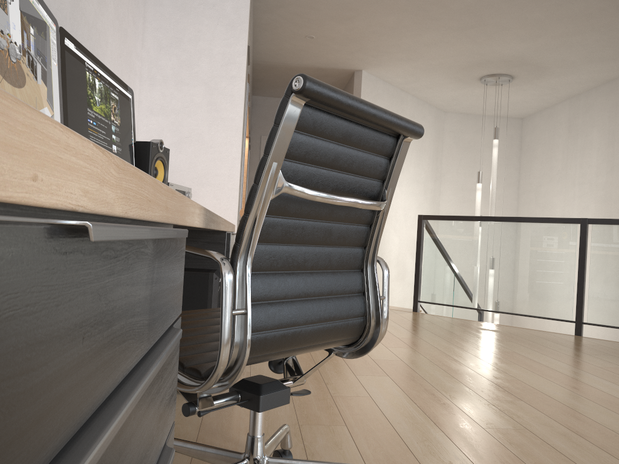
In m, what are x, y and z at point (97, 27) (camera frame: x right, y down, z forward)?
(-0.89, -0.86, 2.25)

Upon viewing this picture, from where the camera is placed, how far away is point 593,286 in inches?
177

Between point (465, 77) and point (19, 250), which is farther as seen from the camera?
point (465, 77)

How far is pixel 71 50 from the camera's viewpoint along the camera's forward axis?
1.65m

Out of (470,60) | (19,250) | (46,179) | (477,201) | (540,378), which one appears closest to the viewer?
(19,250)

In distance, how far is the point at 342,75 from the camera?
6.55 meters

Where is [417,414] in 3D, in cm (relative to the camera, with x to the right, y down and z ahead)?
(44, 75, 221)

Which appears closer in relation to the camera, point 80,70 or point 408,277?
point 80,70

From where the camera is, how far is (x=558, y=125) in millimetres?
7192

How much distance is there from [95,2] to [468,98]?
591 centimetres

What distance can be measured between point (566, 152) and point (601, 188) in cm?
90

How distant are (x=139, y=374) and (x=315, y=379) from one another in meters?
2.30

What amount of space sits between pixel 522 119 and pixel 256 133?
4.04m

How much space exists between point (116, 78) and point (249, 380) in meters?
1.38

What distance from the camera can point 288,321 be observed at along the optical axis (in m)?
1.12

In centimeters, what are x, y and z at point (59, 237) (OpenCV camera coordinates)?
(-12, 0, 26)

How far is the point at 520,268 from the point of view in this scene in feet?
16.0

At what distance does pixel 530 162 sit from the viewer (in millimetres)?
7860

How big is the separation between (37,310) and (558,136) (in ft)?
25.8

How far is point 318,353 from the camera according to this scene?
3.26m

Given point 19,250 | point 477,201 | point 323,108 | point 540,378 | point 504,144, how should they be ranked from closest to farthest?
point 19,250, point 323,108, point 540,378, point 477,201, point 504,144

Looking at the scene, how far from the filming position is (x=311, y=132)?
1.06 m

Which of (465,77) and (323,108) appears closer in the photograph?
(323,108)
